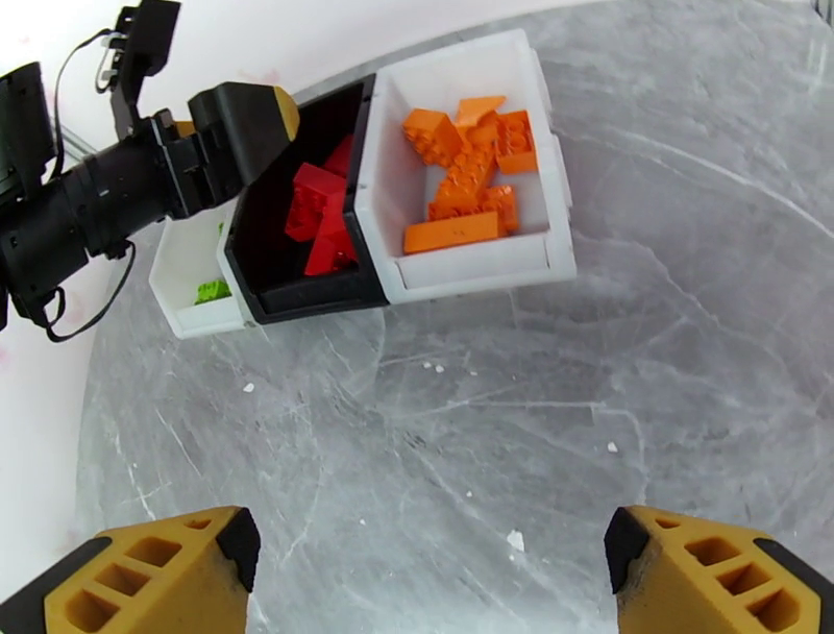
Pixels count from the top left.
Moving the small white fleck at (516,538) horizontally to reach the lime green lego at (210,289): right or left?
left
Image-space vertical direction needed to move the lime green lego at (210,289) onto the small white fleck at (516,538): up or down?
down
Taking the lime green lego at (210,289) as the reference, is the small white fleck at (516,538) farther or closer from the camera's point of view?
closer
